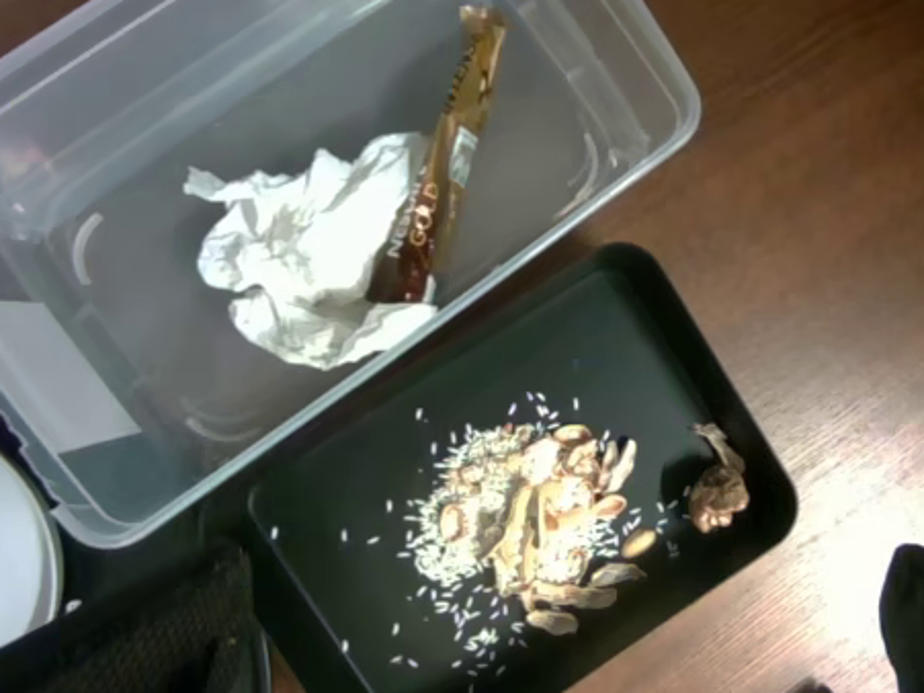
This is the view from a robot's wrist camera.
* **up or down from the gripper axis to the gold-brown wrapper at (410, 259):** Down.
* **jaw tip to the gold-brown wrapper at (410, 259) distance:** 26 cm.
